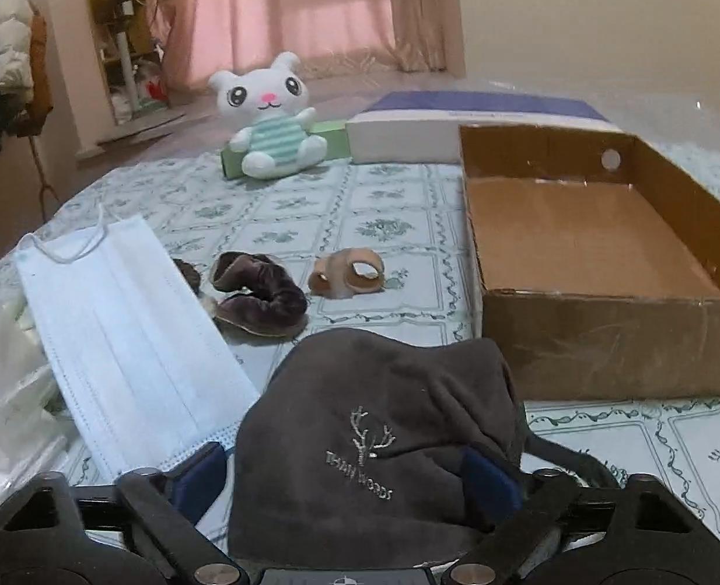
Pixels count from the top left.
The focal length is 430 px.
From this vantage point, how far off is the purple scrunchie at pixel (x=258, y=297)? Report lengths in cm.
~27 centimeters.
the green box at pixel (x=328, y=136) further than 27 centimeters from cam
Yes.
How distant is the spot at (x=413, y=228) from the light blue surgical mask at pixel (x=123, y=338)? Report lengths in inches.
~10 inches.
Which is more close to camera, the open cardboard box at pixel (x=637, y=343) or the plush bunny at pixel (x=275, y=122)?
The open cardboard box.
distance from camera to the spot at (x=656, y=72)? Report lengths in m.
~1.10 meters.
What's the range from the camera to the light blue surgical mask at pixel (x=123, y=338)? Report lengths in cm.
~20 centimeters.
